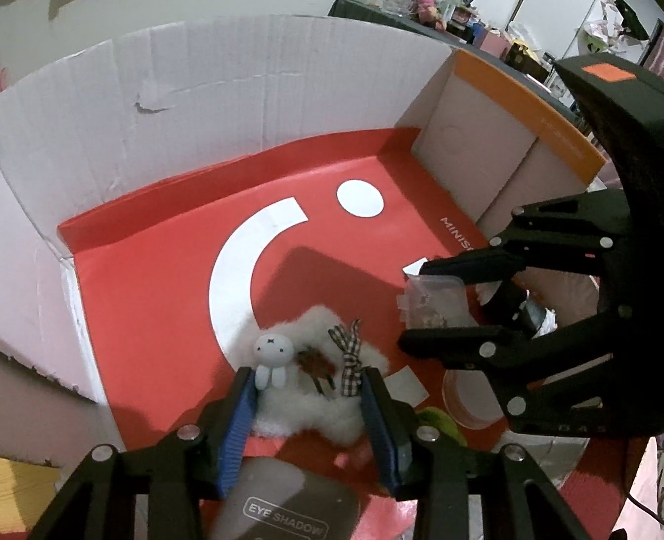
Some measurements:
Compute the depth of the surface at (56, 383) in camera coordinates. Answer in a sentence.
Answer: From the viewpoint of this photo, the surface at (56, 383) is 7.1 centimeters away.
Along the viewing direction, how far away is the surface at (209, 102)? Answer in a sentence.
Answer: Along the camera's viewing axis, the surface at (209, 102) is 12.1 centimeters out.
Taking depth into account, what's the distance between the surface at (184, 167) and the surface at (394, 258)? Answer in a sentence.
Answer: The estimated distance from the surface at (394, 258) to the surface at (184, 167) is 12.8 centimeters.
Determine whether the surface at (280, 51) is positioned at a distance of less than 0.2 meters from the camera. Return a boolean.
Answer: True
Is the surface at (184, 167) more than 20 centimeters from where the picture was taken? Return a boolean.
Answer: False
